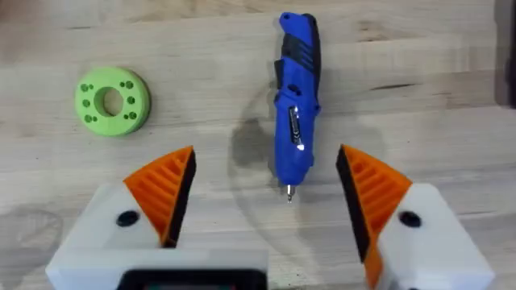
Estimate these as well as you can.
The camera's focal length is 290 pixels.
Judging by the image, how wide do you think the green disc at (105, 79) is?
Roughly 0.092 metres
Estimate how far from the lens the green disc at (105, 79) is.
Roughly 0.365 metres
